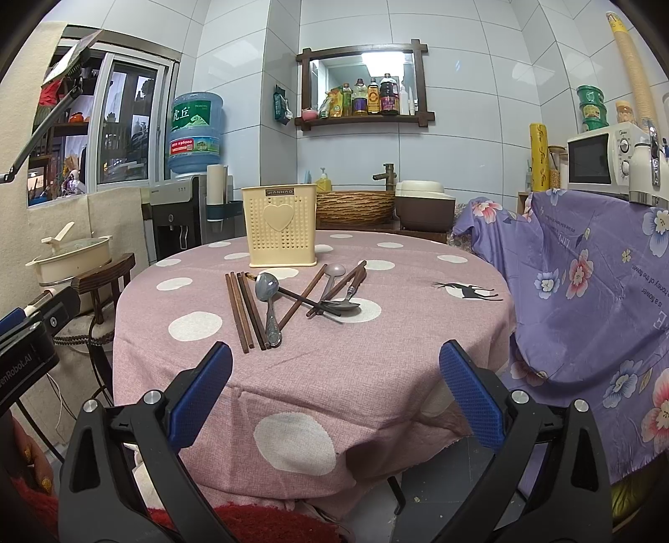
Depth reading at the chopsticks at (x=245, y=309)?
around 30.8 centimeters

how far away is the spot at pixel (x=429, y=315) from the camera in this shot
around 28.7 centimeters

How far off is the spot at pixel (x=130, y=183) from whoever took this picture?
around 87.8 centimeters

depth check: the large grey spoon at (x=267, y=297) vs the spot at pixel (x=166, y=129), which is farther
the spot at pixel (x=166, y=129)

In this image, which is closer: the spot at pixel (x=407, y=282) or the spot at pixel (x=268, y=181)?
the spot at pixel (x=407, y=282)

